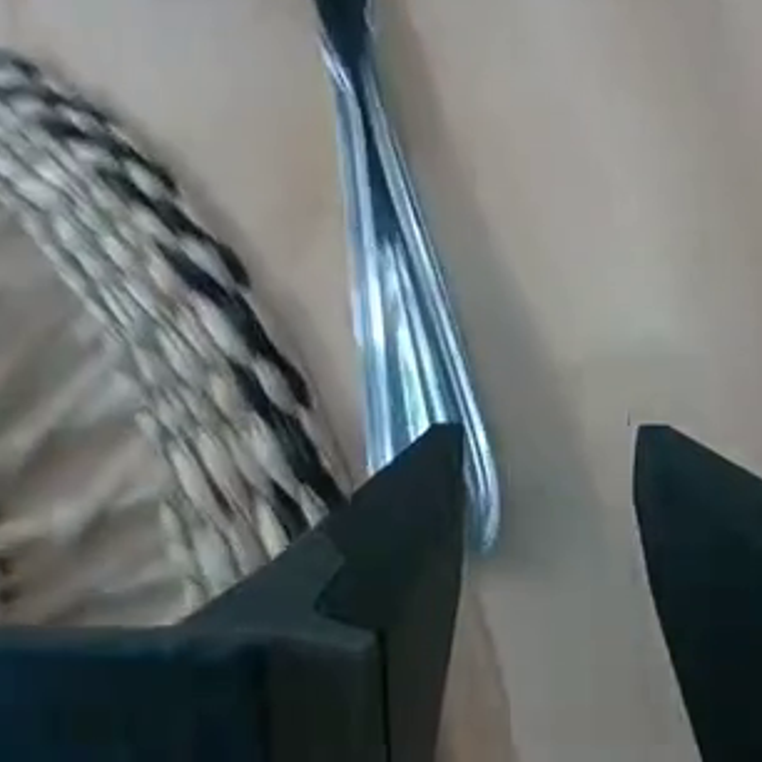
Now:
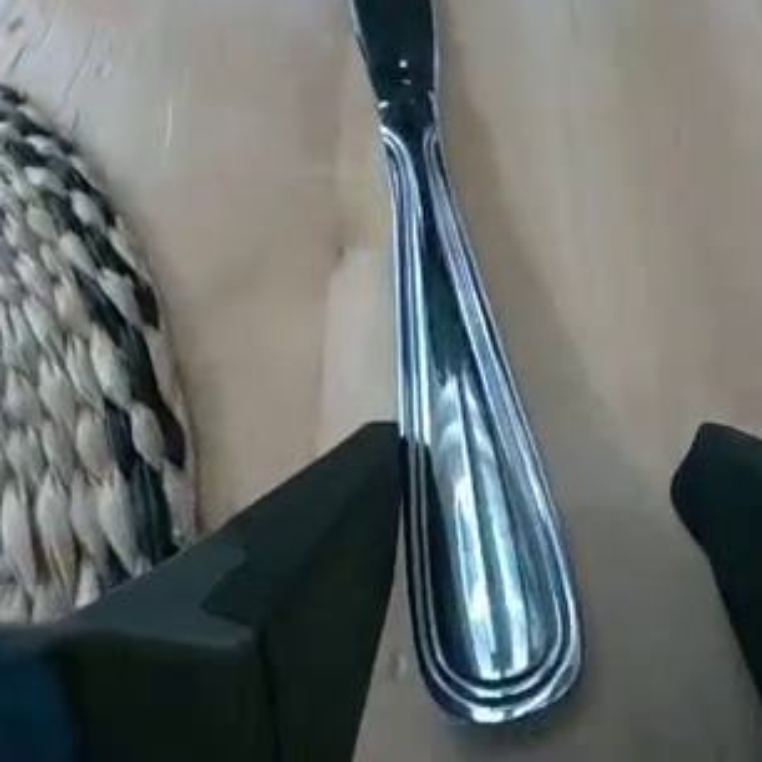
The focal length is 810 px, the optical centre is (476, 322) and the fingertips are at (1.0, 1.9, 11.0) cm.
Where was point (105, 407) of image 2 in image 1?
[231, 367]
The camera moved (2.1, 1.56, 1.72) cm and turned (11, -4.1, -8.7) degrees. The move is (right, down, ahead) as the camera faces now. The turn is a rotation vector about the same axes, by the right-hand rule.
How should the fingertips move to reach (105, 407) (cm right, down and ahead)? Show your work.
In image 1: (231, 367)
Lens distortion: small
Without the rotation = (231, 367) rotated by (-11, 4.1, 8.7) degrees = (272, 490)
Parallax in x = 272 − 105 = 167 px
Pixels from centre = 272 − 476 = -204 px
Depth = (focal length × move right − pixels from centre × move ahead) ÷ parallax = (810 × 2.1 − (-204) × 1.72) ÷ 167 = (1701 − (-350.88)) ÷ 167 = 2051.88 ÷ 167 = 12.3 cm
Right of the camera = (x − centre x) × depth ÷ focal length = (105 − 476) × 12.3 ÷ 810 = -5.6 cm
Down from the camera = (y − centre y) × depth ÷ focal length = (407 − 322) × 12.3 ÷ 810 = 1.3 cm
Offset = (right, down, depth) − fingertips = (-5.6, 1.3, 12.3) − (1.0, 1.9, 11.0) = (-6.6, -0.6, 1.3) cm
Between the fingers? no
